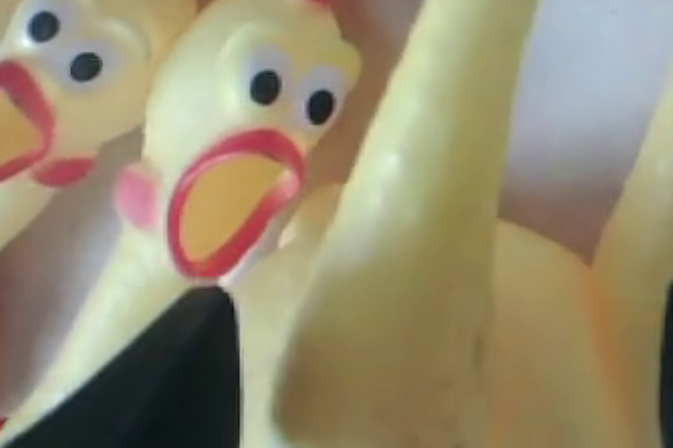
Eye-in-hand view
how far do I still have to push forward to be even with the head-and-neck rubber chicken located at x=65, y=81
Roughly is fine. Tell me briefly.
9cm.
Which way, and how far, should the hand shift sideways to be centered on the head-and-neck rubber chicken located at x=65, y=81? Roughly is fine. Tell me briefly.
8cm to the left or so.
